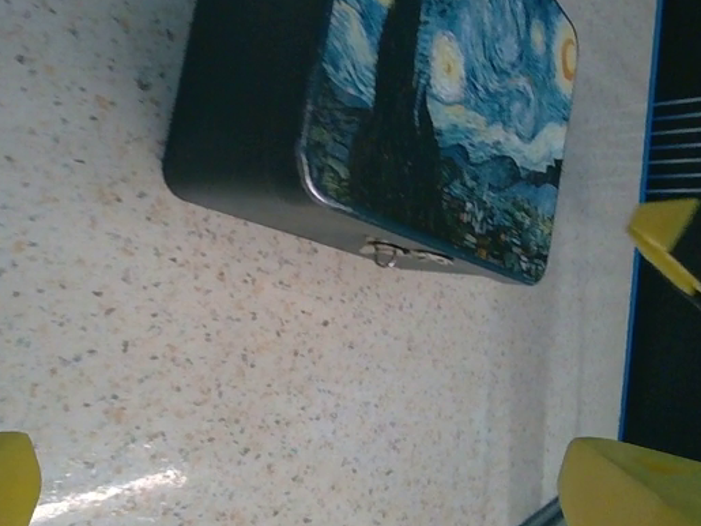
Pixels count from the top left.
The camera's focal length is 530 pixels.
- How far off is the painted tin box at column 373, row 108 from whoever took this picture, in centimetres? Leave out the unit.
= 15.5
- What lateral offset separates the painted tin box from the gripper's fingertips, in centimetres? Leave out the unit. Use signs: + is right.
= 2.2
- For the gripper to line up with the painted tin box, what vertical move in the gripper's frame is needed, in centimetres? Leave out the unit. Count down as positive.
= -4.4
